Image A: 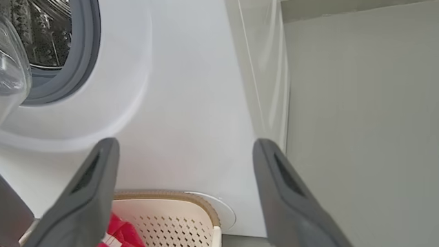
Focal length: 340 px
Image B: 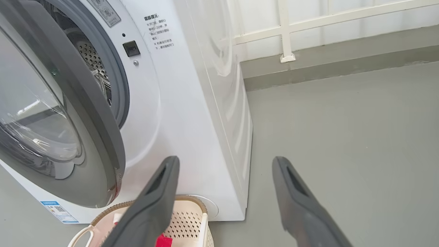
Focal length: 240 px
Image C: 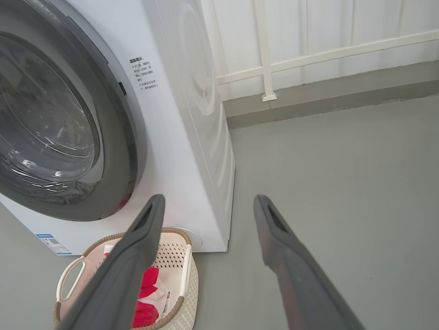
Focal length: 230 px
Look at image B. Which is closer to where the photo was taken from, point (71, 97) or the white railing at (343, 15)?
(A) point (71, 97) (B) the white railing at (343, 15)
A
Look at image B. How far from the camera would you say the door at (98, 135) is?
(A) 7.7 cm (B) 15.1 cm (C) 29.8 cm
C
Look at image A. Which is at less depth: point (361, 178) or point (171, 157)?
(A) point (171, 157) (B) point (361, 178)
A
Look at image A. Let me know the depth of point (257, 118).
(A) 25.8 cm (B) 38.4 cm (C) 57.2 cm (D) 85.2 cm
B
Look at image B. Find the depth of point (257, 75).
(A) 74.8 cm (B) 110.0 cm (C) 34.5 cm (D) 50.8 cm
B
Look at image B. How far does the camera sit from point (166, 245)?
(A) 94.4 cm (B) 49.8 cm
B
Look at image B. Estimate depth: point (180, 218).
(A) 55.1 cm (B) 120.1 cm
A
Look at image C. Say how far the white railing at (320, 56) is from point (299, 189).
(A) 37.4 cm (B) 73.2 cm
B
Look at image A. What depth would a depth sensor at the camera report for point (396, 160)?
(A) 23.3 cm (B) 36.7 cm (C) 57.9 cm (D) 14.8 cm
C
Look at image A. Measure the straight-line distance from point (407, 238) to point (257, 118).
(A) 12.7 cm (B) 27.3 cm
B
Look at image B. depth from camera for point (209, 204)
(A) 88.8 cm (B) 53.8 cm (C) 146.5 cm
B
